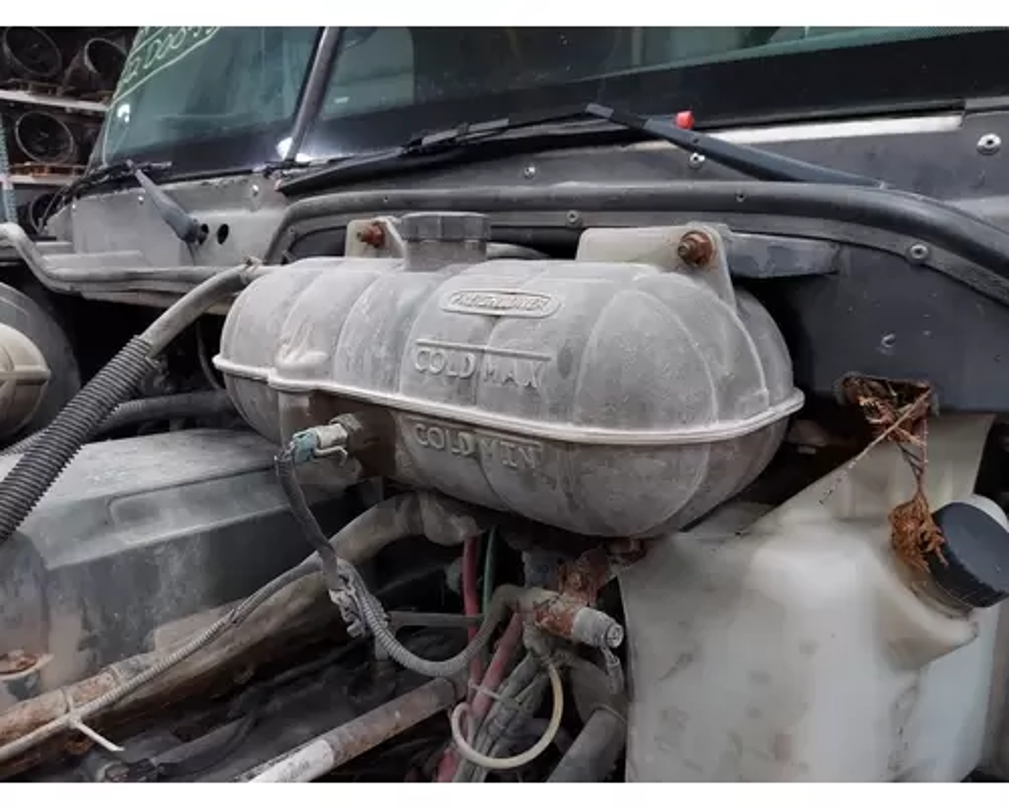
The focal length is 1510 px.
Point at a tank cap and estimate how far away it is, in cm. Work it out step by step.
Pixel: (444, 226)
Endpoints: (400, 226), (489, 226)
Span in the image = 489 - 400 = 89 px
Physical span ≈ 8.7 cm
Depth = focal length * physical span / span in the image = 1510 * 8.7 / 89 = 147.6 cm
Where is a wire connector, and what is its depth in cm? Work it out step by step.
Pixel: (319, 444)
Endpoints: (293, 448), (348, 436)
Span in the image = sqrt((348 - 293)^2 + (448 - 436)^2) = 56 px
Physical span ≈ 5.1 cm
Depth = focal length * physical span / span in the image = 1510 * 5.1 / 56 = 137.5 cm
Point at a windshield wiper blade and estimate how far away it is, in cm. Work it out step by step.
Pixel: (630, 122)
Endpoints: (285, 182), (878, 182)
Span in the image = 878 - 285 = 593 px
Physical span ≈ 63.3 cm
Depth = focal length * physical span / span in the image = 1510 * 63.3 / 593 = 161.2 cm
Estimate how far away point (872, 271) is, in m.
1.343
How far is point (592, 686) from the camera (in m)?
1.575
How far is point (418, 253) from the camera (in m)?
1.491
